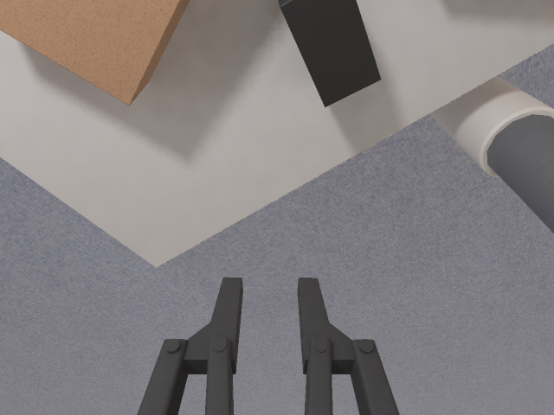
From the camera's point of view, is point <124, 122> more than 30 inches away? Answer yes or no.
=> No.
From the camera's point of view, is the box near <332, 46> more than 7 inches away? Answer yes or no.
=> Yes.
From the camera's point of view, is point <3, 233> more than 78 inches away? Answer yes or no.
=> No.
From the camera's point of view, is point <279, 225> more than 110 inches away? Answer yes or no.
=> No.
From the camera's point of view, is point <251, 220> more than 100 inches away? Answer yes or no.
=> No.
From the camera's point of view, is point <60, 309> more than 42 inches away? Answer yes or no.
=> Yes.
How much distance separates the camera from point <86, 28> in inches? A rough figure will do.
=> 10
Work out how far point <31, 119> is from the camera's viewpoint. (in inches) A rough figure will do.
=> 14
